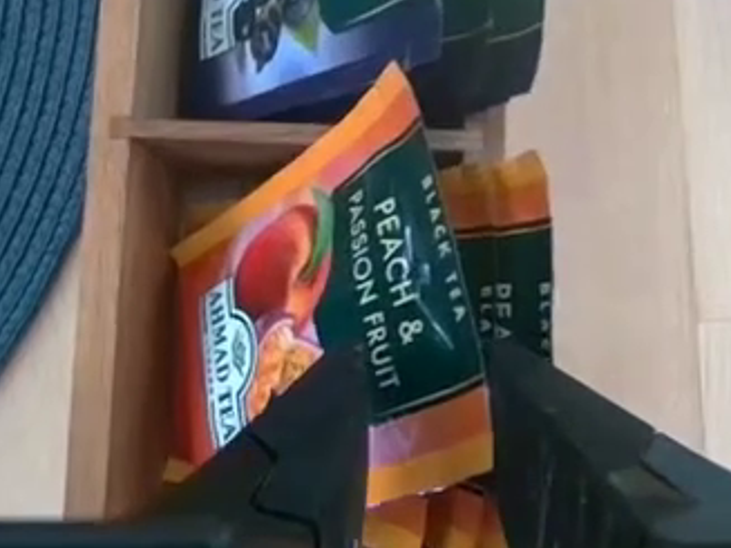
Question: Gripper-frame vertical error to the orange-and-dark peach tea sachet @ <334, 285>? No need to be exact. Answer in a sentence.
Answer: Shift 0.01m up to line up.

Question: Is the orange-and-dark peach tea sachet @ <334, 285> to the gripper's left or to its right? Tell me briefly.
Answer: Left, no doubt.

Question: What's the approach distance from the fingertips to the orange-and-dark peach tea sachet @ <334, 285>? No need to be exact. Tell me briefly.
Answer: Still 0.01m.

